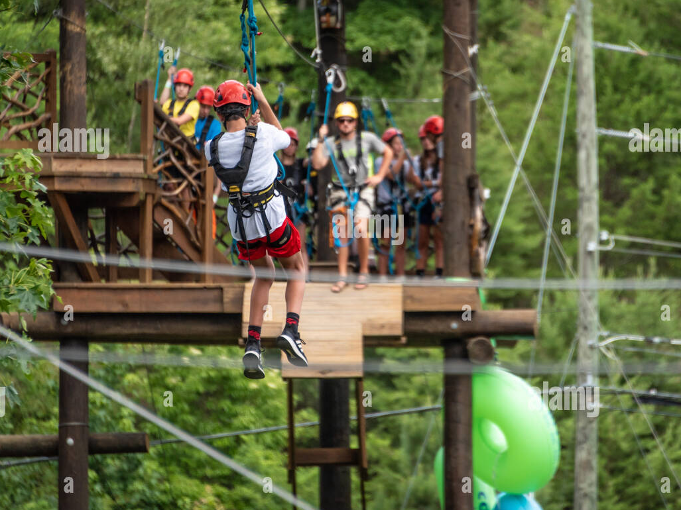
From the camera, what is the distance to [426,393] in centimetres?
2566

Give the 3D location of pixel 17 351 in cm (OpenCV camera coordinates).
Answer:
(-248, 74, 1084)

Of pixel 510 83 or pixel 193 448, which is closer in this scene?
pixel 193 448

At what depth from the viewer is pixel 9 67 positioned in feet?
32.8

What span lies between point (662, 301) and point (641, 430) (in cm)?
300

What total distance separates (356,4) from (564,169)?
6.12 m

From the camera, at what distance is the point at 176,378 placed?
20876mm

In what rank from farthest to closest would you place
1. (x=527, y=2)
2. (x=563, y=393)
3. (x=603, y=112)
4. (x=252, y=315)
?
(x=527, y=2), (x=603, y=112), (x=563, y=393), (x=252, y=315)

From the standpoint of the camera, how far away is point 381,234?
44.0 feet

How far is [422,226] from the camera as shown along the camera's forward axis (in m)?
13.6

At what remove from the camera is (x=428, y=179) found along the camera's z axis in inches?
537

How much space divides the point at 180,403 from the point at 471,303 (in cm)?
930

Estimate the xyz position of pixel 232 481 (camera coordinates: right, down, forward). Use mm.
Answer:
(-1704, 3581, 22171)

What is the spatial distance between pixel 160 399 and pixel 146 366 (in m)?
0.89

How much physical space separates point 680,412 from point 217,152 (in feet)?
60.3

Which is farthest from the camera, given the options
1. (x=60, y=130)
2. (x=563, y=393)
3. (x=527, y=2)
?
(x=527, y=2)

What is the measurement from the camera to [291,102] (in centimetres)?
2543

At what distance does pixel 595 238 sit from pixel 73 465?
9.42 m

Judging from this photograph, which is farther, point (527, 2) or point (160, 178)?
point (527, 2)

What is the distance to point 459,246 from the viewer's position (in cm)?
1269

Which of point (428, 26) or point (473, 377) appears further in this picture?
point (428, 26)

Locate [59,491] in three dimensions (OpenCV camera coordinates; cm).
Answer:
(-240, 202, 1203)

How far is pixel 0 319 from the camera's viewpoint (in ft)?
38.6
